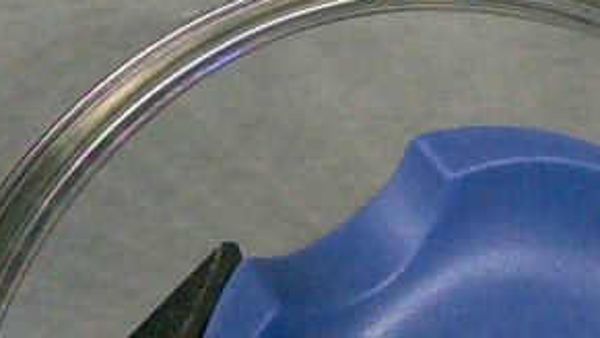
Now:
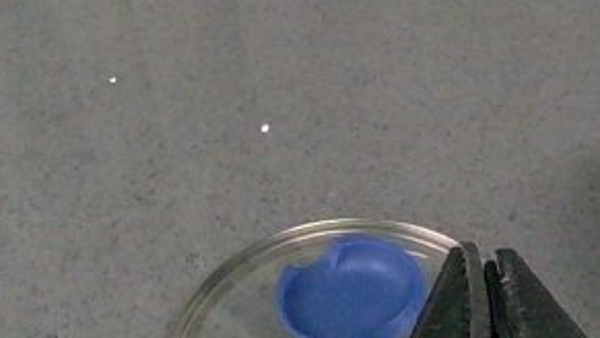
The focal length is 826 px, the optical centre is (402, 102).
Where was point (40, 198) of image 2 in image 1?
out of view
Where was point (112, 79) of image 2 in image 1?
out of view
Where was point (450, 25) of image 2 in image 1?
out of view
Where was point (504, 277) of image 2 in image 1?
on the gripper
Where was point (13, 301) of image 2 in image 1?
out of view
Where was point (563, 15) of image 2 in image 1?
out of view
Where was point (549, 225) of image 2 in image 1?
out of view
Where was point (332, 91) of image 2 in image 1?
out of view
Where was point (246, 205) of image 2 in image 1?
out of view
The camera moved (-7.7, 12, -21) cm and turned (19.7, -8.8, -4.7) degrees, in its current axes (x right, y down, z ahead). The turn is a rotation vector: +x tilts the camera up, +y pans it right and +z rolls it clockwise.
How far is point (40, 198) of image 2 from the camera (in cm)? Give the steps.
In image 1: out of view, so can't triangulate
Depth ≈ 45.3 cm
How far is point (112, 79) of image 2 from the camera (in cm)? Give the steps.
In image 1: out of view, so can't triangulate
Depth ≈ 55.6 cm
